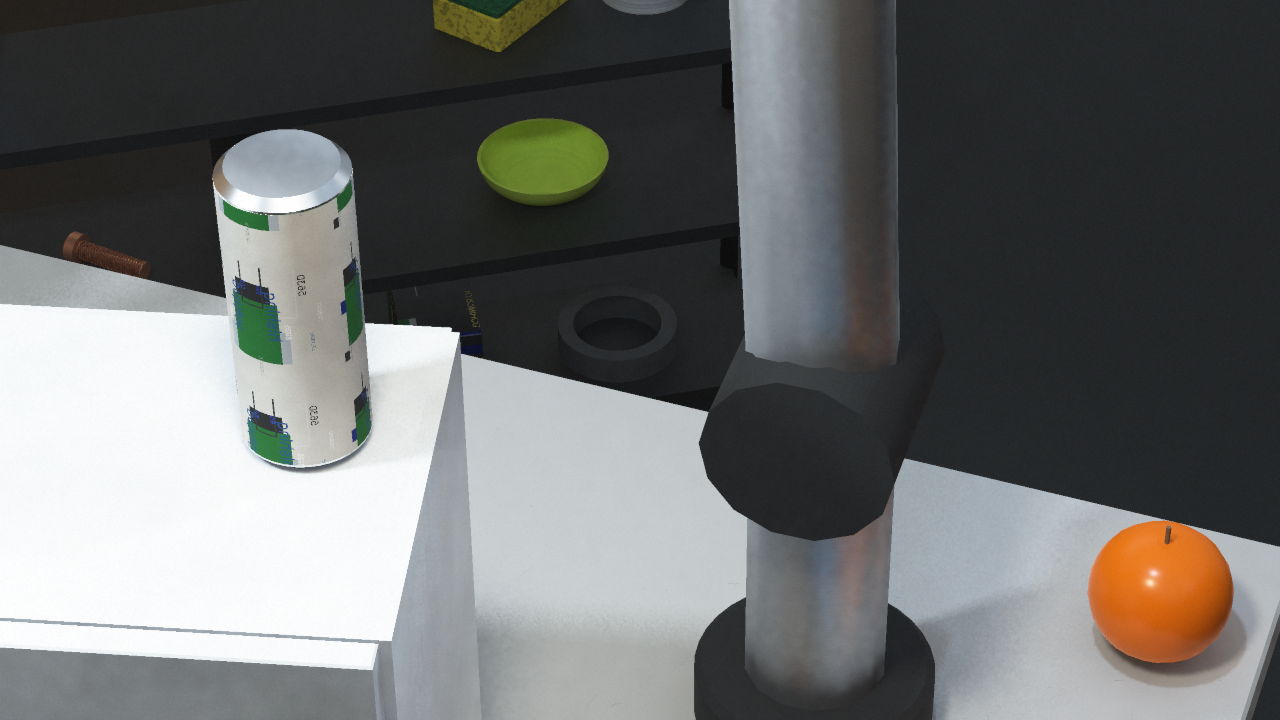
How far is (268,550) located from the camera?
1239 millimetres

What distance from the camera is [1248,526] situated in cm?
257.7

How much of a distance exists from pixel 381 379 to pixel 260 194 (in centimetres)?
14.8

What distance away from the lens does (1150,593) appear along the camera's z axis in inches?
60.43

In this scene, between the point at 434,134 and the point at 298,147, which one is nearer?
the point at 298,147

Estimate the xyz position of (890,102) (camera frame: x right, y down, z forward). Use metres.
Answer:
(0.103, -0.106, 1.312)

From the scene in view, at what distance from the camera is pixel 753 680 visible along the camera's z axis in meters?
1.52

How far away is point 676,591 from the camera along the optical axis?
5.312 feet

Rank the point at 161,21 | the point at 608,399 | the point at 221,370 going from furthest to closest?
the point at 161,21
the point at 608,399
the point at 221,370

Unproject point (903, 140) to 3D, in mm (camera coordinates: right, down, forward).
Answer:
(248, -207, 3001)

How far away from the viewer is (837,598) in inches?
57.48

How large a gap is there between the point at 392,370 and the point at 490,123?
67.71 inches

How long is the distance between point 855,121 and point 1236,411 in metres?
1.46

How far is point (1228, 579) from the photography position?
155.2cm

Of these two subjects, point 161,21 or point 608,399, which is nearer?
point 608,399

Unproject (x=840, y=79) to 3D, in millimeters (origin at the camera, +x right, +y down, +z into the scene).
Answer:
(81, -113, 1283)

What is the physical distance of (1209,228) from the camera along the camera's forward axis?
2.89 m

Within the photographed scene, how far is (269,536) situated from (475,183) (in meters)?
1.41

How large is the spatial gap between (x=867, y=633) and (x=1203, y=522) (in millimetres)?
1152

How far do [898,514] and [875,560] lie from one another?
0.21 metres

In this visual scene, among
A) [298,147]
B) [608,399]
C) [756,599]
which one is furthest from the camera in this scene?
[608,399]

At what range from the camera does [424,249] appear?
2569 mm

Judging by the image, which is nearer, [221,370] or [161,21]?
[221,370]
